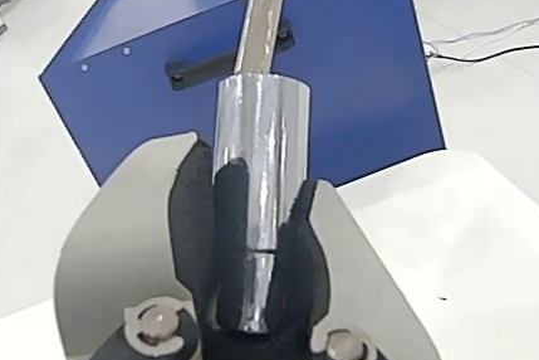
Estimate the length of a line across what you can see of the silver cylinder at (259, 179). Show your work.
Actual span ≈ 5.4 cm
Edges: (255, 333), (263, 73)
Apparent span = √((263 − 255)² + (333 − 73)²) = 260 px
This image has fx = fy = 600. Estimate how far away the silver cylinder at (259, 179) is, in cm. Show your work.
Depth = focal length × actual span / apparent span = 600 × 5.4 / 260 = 12.5 cm
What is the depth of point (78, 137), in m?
0.682
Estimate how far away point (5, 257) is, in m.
2.175
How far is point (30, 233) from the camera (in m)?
2.262
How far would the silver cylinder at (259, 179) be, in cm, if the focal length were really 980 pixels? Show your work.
Depth = focal length × actual span / apparent span = 980 × 5.4 / 260 = 20.4 cm
